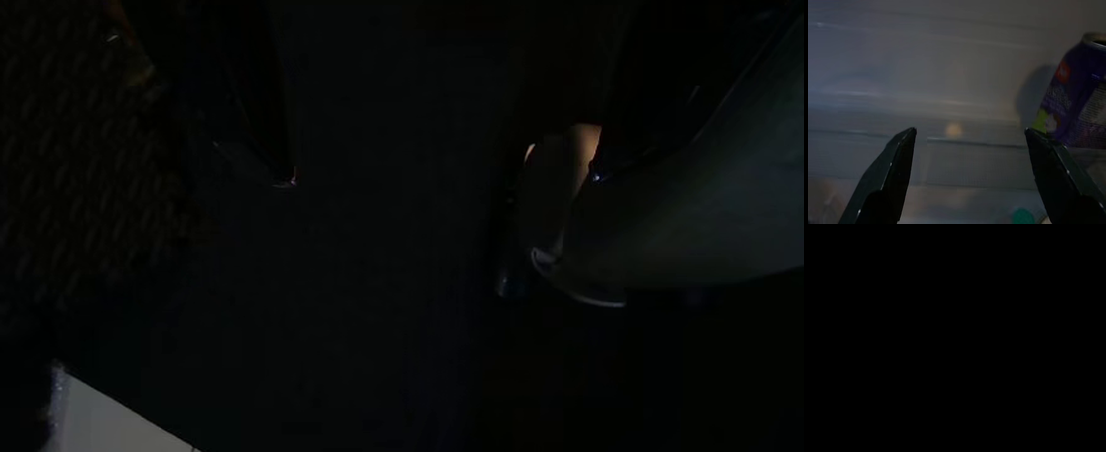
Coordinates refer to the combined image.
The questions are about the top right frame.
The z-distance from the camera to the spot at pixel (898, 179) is 3 in.
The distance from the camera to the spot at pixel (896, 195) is 3 in.
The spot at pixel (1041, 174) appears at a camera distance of 3 in.
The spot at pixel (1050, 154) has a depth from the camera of 3 in.
